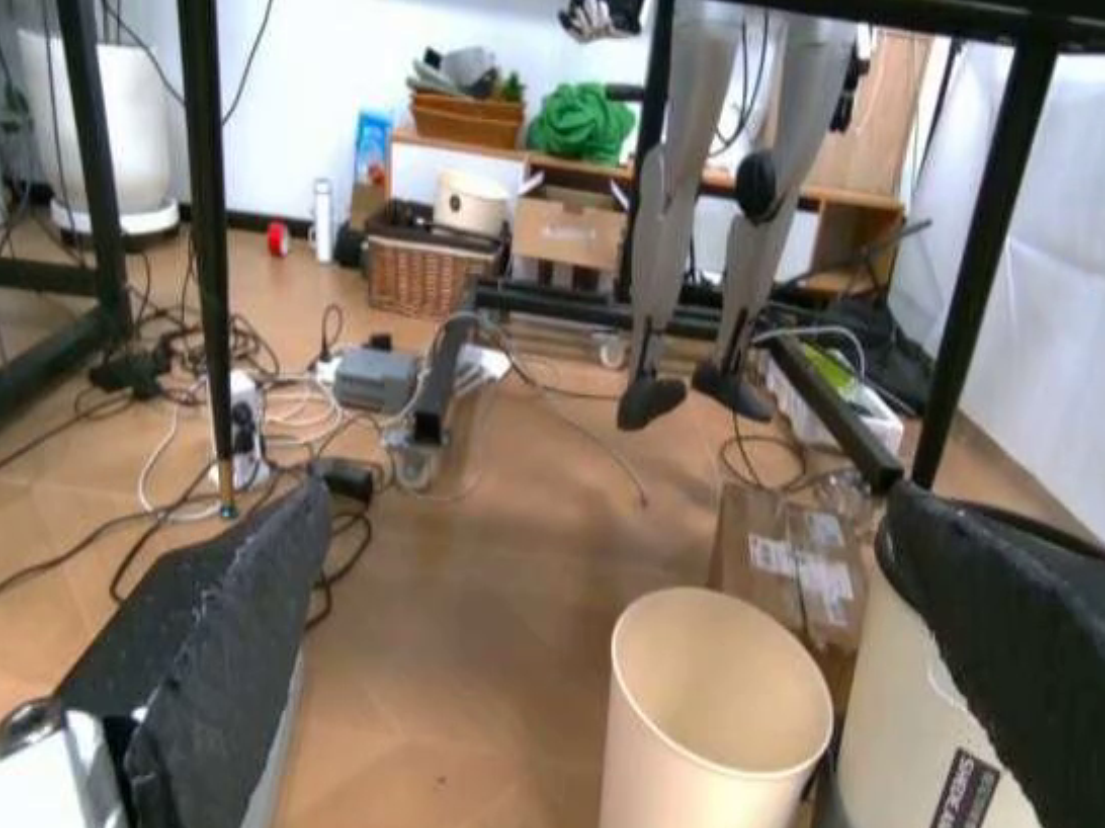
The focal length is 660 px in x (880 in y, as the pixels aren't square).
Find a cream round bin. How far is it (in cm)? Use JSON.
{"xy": [719, 701], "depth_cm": 77.9}
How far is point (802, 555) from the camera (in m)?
0.95
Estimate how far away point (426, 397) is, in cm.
134.1
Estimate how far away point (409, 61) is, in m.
2.42
